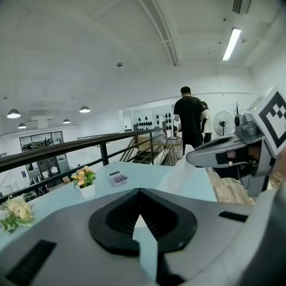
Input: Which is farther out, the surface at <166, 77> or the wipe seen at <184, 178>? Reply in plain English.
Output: Between the wipe seen at <184, 178> and the surface at <166, 77>, the one that lies farther from the camera is the surface at <166, 77>.
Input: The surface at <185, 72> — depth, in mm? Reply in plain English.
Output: From the lens, the surface at <185, 72> is about 2603mm away.
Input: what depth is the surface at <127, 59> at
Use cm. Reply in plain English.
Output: Along the camera's viewing axis, the surface at <127, 59> is 237.5cm out.
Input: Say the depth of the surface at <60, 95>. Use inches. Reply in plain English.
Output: The surface at <60, 95> appears at a camera distance of 118.4in.
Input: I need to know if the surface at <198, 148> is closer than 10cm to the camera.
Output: No
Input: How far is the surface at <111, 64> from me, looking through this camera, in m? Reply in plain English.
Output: From the lens, the surface at <111, 64> is about 2.439m away.
